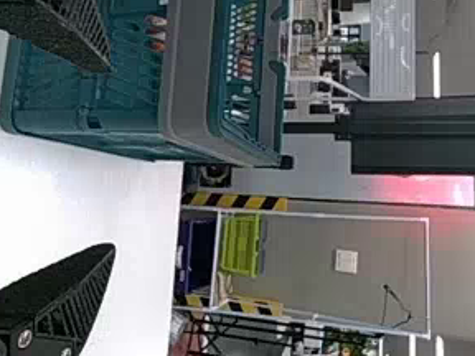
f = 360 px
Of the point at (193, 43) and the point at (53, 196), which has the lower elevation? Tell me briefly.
The point at (53, 196) is lower.

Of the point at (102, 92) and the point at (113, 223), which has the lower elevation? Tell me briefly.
The point at (113, 223) is lower.

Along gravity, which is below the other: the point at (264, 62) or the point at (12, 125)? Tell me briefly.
The point at (12, 125) is lower.

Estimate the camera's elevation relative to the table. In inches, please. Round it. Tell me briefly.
The camera is at 14in.

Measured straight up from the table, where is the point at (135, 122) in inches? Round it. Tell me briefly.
It's 6in up.

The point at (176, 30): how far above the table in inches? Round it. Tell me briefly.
It's 8in up.

